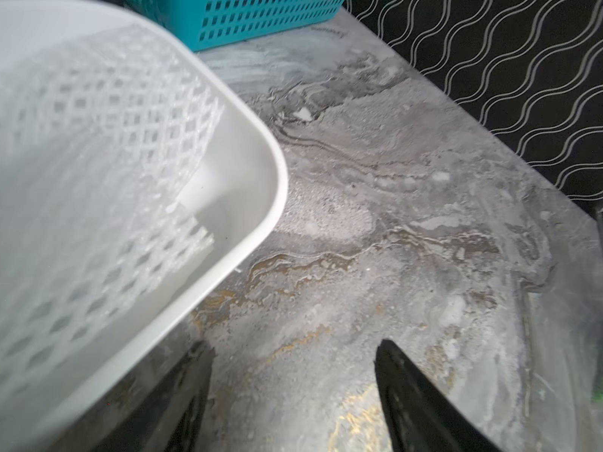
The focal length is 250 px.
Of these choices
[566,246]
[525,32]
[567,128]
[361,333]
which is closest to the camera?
[361,333]

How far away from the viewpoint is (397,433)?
0.086 metres

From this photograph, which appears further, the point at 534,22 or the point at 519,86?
the point at 519,86

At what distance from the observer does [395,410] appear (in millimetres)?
88

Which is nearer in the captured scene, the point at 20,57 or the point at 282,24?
the point at 20,57

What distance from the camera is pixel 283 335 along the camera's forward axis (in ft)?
0.510

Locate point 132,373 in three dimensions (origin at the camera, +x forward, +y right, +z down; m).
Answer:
(0.121, -0.081, 0.065)

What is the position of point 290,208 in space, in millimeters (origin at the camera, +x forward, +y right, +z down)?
(199, -9, -14)

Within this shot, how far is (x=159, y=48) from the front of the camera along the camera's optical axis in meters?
0.129

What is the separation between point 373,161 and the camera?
26.6 centimetres

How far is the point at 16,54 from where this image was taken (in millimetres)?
108

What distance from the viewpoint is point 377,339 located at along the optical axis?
17.7cm

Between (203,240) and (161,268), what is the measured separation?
0.061ft

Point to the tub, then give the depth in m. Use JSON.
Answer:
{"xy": [254, 164], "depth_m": 0.131}

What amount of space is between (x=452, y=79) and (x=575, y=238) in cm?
30.1

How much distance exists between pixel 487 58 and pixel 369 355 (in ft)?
1.598

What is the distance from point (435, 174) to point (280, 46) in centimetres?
23.7

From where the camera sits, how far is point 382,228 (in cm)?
22.7
